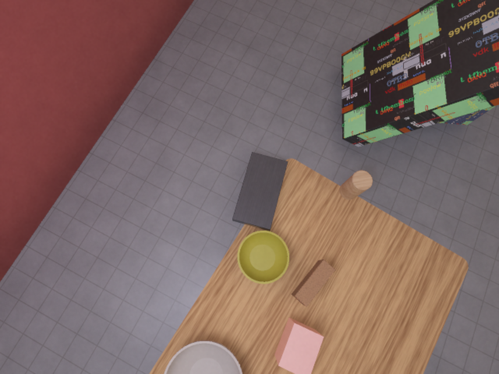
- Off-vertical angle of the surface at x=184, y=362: 52°
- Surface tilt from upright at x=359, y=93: 37°
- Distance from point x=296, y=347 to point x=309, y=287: 84 mm
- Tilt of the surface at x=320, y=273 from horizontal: 1°
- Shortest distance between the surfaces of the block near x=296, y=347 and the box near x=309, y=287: 26 mm
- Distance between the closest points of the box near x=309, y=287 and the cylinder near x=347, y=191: 117 mm
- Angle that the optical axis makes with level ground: 75°
